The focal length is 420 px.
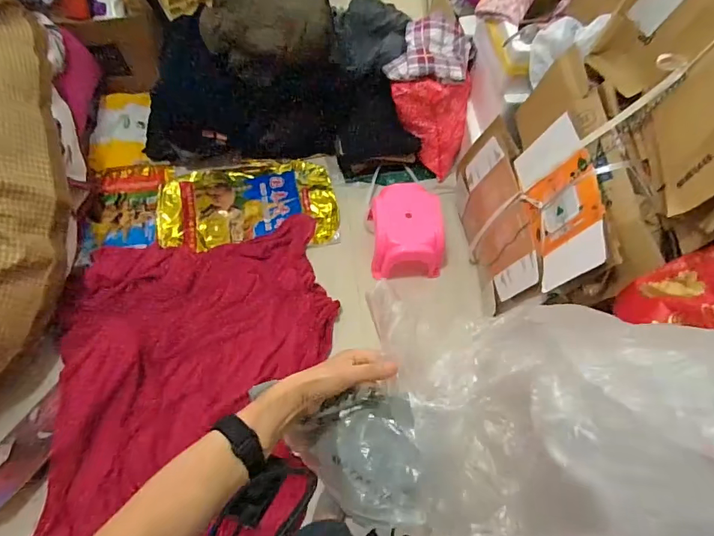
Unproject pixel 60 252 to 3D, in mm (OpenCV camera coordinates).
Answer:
(-883, -48, 1259)

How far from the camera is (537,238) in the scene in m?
1.104

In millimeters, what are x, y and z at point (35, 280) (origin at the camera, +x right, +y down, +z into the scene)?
(-897, 34, 1178)

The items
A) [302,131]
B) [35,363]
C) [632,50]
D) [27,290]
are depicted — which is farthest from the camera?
[302,131]

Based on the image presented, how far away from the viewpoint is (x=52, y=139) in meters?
1.261

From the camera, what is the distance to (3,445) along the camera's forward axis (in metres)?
1.143

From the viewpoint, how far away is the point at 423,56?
1.373 metres

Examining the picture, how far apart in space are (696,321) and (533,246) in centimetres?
43.8

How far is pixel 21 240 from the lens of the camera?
1.112m

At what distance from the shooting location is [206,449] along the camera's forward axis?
0.397 metres

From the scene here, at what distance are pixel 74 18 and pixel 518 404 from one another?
6.236ft

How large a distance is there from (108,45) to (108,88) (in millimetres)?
153

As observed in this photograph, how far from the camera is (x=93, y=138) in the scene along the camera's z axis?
163.1 centimetres

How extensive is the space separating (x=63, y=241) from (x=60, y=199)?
12.3 cm

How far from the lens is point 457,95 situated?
57.37 inches

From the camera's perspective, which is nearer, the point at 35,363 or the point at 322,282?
the point at 35,363

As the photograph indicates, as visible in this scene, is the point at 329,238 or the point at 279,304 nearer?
the point at 279,304

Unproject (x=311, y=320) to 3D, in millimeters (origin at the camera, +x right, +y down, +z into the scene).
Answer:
(-148, 172, 1384)

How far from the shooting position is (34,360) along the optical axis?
1.278 m

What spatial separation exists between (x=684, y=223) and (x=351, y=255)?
3.541 feet

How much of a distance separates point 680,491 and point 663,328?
142 mm

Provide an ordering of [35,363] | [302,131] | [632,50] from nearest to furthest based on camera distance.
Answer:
[632,50] < [35,363] < [302,131]

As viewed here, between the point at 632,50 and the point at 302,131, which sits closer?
the point at 632,50
